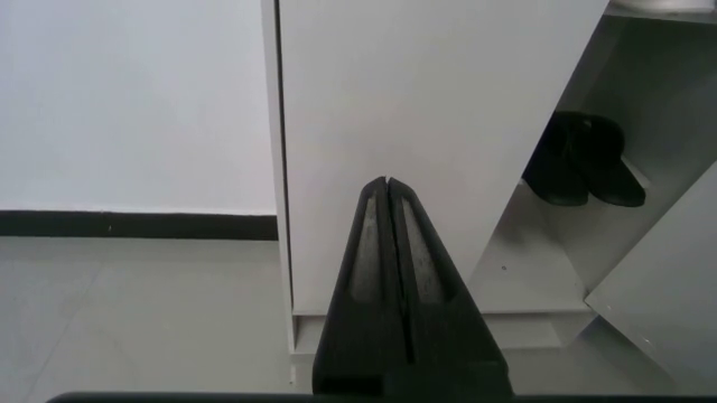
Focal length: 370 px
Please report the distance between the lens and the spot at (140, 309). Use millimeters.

464 mm

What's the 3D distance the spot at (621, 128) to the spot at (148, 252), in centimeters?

61.5 cm

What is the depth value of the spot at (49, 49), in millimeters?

370 mm

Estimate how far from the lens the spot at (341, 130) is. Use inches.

8.6 in

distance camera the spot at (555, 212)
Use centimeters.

49.0 cm

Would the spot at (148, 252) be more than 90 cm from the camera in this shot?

no

